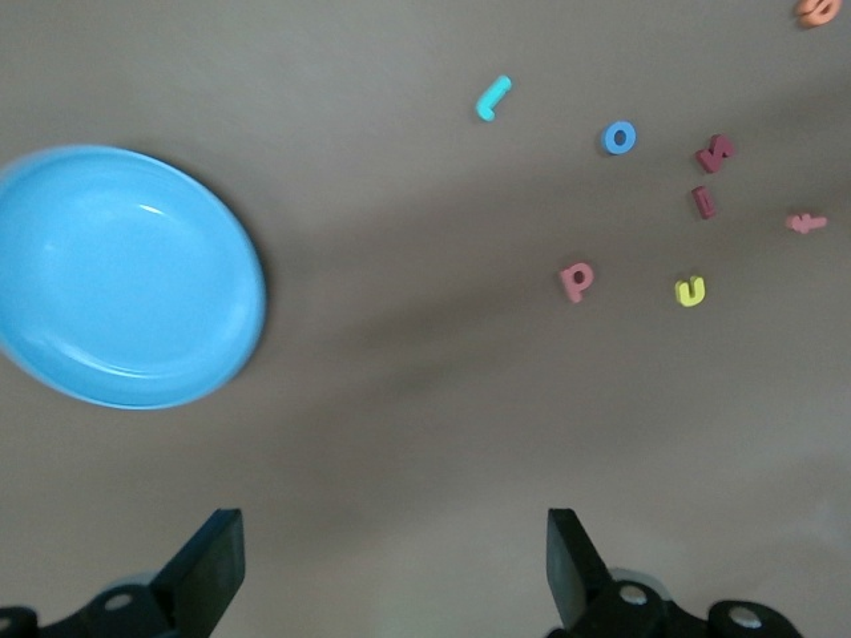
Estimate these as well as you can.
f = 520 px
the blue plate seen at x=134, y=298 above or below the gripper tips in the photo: above
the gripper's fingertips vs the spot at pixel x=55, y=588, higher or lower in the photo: higher
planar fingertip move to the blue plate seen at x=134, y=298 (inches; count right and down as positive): (-8.6, -2.4)
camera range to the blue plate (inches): 15.5
